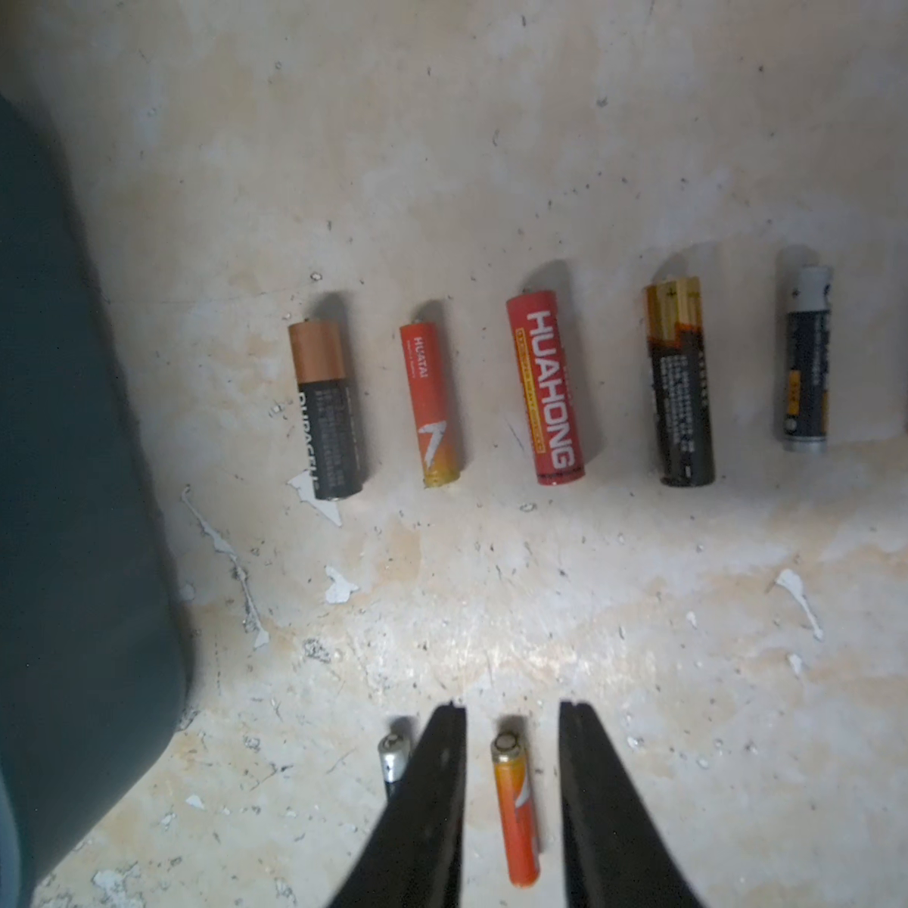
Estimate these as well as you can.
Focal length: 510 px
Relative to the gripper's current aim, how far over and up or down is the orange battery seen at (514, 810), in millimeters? Right 3 millimeters / down 74 millimeters
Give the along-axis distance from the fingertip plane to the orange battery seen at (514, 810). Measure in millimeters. 31 millimeters
